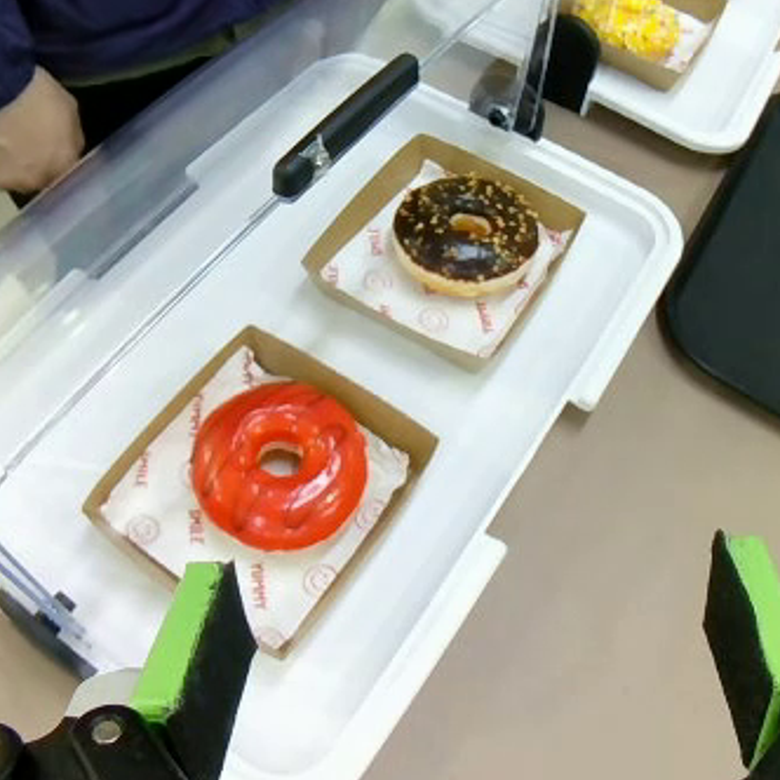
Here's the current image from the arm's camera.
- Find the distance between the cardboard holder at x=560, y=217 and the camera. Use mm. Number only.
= 563
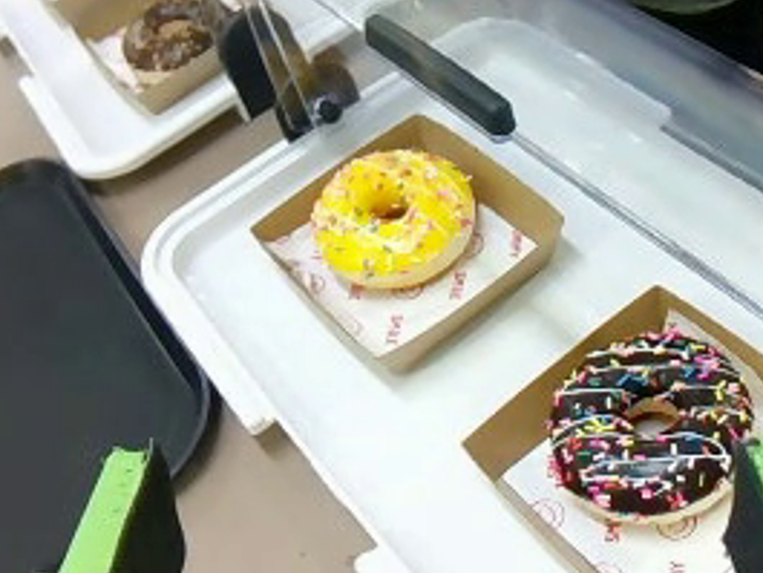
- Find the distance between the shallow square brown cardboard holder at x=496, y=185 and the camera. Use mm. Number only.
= 609
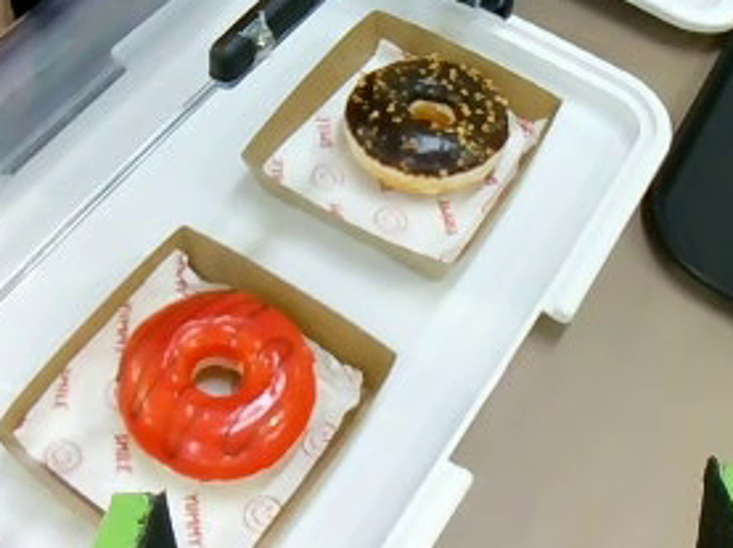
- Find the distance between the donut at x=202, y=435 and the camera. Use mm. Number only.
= 405
